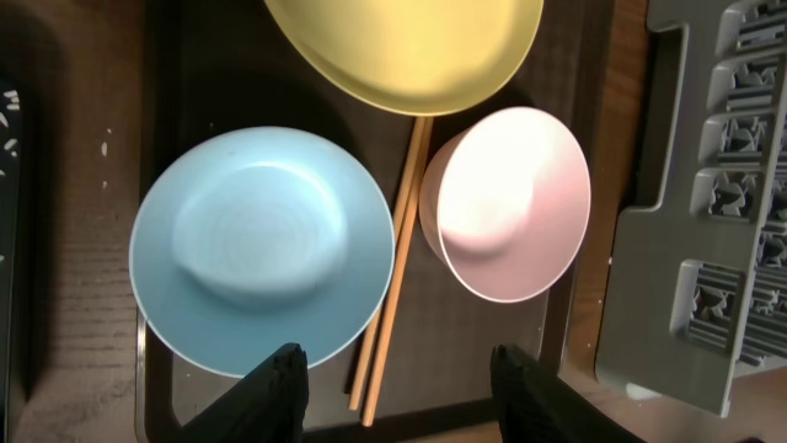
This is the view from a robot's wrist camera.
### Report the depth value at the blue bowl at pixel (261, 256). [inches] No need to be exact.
9

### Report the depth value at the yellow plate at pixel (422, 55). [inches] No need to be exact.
10

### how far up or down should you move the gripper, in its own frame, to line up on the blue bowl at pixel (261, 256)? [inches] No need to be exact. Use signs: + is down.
+2

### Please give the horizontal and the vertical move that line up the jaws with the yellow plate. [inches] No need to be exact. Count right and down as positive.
(+1, -2)

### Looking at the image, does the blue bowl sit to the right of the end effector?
no

